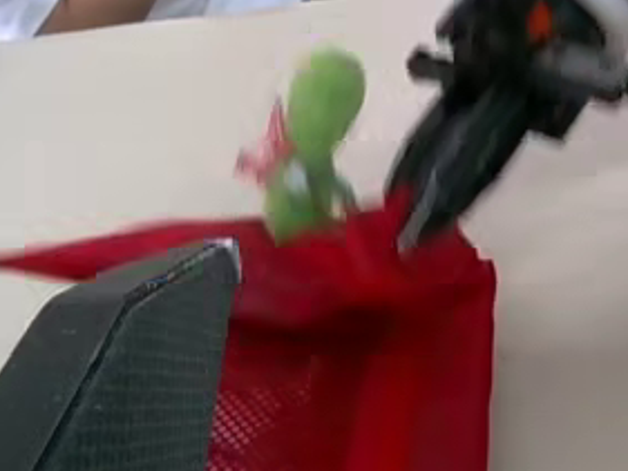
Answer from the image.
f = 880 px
(1) Distance from the point at 550,440 to the point at 215,260 (cm)?
Solution: 26.0
(2) the depth at the point at 215,260 (cm)?
Solution: 10.1
(3) I'd like the distance from the camera to the point at 401,213. Use cm.
Solution: 34.7
